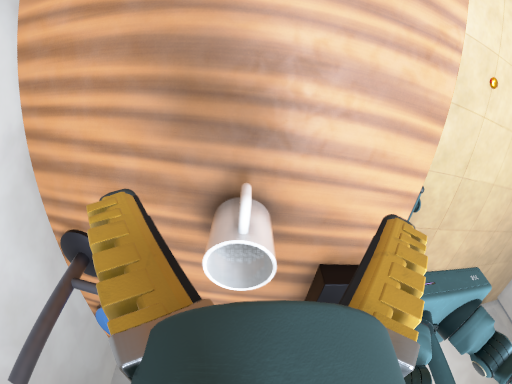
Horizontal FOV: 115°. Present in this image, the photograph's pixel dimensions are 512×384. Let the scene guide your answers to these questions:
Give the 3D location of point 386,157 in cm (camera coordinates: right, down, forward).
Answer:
(16.7, -4.4, 29.5)

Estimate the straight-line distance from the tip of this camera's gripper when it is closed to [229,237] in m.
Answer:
0.139

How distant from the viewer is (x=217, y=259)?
30.2 cm

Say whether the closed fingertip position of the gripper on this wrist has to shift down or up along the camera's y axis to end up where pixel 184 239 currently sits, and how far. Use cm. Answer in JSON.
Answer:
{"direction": "down", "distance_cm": 5.2}

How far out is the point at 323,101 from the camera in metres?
0.262

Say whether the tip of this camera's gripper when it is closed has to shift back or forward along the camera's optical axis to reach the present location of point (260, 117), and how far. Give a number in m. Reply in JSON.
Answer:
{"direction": "forward", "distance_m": 0.155}

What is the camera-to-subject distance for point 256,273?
0.297m

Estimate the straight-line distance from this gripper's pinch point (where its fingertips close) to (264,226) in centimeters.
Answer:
16.8

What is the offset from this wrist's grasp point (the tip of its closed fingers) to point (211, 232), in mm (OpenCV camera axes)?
(-53, 28, 166)

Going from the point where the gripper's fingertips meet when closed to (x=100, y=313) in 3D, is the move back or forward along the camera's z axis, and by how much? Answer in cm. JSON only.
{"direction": "forward", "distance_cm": 34.6}

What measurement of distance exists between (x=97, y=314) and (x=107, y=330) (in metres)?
0.078

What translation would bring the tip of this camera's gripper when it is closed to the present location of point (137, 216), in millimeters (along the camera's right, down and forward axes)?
(-47, -9, -29)

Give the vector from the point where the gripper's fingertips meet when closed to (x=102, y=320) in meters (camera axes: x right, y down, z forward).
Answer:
(-0.371, 0.291, 0.364)

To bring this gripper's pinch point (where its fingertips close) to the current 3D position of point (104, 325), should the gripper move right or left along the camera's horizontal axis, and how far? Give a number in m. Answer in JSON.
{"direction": "left", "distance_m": 0.378}

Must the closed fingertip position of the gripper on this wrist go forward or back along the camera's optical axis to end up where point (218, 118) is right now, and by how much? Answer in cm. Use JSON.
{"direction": "forward", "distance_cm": 15.5}

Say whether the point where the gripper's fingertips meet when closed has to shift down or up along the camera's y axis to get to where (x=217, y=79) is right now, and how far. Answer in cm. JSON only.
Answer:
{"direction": "up", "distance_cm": 13.7}

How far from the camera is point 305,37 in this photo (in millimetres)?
227

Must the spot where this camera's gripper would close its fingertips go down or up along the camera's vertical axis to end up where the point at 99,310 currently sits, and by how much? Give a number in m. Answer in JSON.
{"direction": "down", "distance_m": 0.249}

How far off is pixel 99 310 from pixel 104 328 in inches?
3.78

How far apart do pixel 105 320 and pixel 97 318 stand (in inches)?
0.83
